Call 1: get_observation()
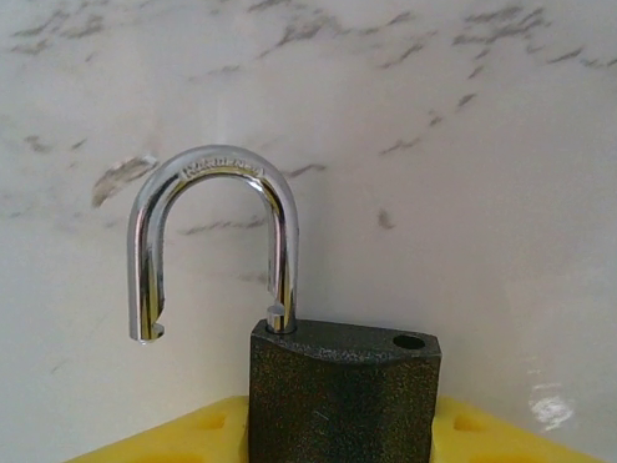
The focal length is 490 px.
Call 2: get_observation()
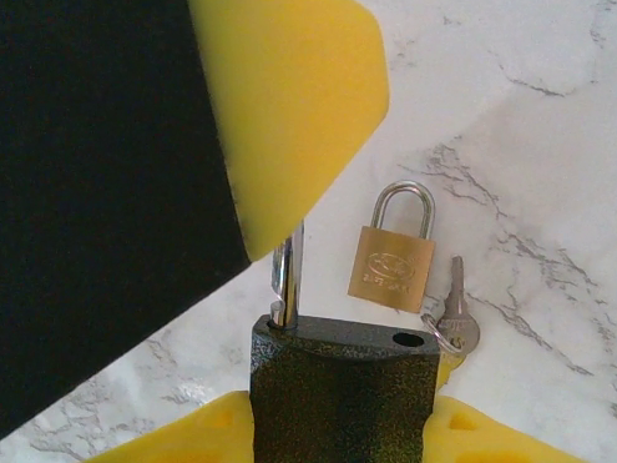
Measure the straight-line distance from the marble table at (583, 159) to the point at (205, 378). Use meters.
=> 0.154
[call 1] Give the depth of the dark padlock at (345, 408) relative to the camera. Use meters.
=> 0.079
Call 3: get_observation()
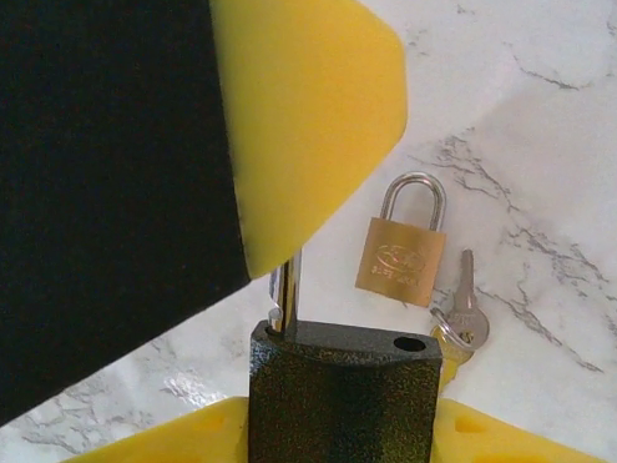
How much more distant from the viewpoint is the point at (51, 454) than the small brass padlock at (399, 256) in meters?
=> 0.047
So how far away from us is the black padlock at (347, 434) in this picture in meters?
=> 0.079
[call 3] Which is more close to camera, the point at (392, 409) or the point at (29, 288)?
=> point at (29, 288)
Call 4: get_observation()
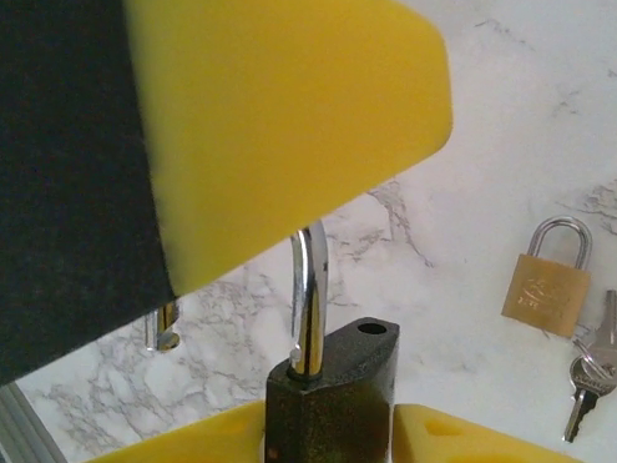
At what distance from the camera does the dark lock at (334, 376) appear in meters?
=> 0.079
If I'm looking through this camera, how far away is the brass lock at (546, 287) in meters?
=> 0.168
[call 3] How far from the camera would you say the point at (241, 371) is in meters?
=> 0.179
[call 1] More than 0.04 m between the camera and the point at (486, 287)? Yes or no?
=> yes
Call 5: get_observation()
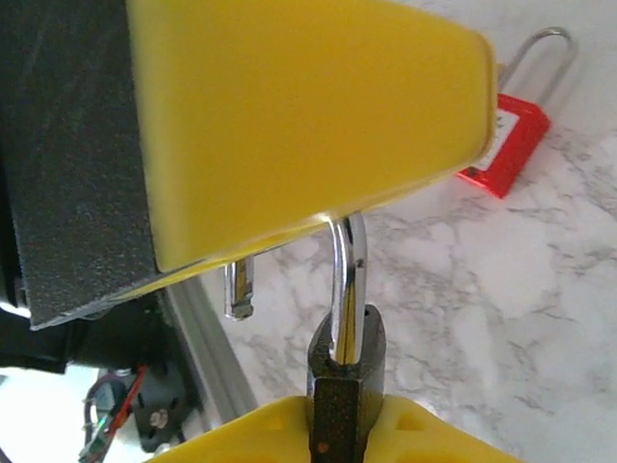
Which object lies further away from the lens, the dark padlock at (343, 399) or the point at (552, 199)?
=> point at (552, 199)
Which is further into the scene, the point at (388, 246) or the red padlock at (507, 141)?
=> point at (388, 246)
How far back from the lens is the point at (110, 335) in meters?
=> 0.397
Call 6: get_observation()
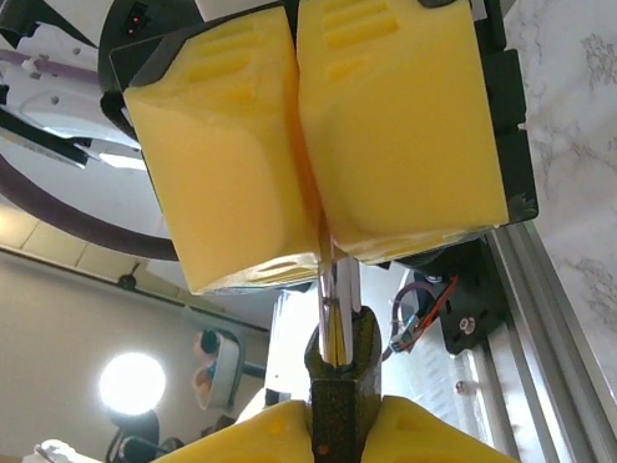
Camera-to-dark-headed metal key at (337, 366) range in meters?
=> 0.079
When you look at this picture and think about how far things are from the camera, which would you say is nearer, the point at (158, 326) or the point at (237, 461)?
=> point at (237, 461)
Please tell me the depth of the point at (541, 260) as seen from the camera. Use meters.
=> 0.354
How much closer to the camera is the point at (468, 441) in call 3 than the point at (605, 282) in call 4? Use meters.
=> 0.096
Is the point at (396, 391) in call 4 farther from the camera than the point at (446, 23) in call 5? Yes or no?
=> yes
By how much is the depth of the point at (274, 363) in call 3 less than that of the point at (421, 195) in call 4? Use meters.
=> 0.129
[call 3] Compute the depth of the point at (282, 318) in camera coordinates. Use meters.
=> 0.084
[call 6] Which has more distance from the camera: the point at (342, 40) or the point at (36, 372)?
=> point at (36, 372)
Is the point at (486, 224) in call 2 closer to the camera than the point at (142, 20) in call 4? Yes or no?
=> no
